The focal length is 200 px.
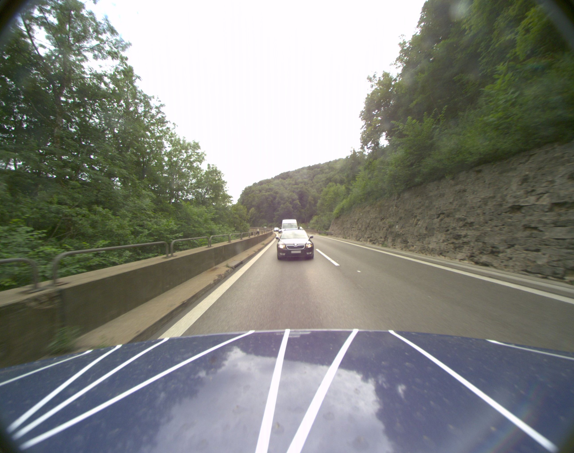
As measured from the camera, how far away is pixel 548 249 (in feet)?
17.5

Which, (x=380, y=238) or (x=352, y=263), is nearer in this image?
(x=352, y=263)

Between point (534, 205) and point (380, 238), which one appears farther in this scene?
point (380, 238)

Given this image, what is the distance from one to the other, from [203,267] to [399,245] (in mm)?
11051

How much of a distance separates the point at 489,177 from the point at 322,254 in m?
7.73

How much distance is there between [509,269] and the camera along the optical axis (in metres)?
6.03

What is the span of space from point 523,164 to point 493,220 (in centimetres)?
200

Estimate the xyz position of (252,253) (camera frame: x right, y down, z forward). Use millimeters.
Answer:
(-2188, 1505, 12239)

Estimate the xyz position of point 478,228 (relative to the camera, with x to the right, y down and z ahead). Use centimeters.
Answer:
(706, 0, 749)

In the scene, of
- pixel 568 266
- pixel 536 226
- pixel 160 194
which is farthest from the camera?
pixel 160 194

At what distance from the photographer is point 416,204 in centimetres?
1194

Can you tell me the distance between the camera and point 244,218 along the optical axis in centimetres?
4299

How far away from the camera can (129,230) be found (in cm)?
1049

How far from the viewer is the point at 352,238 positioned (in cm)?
2121

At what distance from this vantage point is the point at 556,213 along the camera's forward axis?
18.0 feet

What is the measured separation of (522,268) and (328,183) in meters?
65.9

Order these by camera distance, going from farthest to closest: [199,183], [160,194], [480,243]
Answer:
[199,183], [160,194], [480,243]

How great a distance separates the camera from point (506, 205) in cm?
680

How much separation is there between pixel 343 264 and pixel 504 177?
254 inches

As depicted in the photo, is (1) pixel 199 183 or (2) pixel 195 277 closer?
(2) pixel 195 277

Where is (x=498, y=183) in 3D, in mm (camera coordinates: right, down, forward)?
(7665, -1661, 7331)

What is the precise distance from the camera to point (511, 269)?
19.6 ft

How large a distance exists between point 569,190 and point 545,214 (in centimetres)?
72
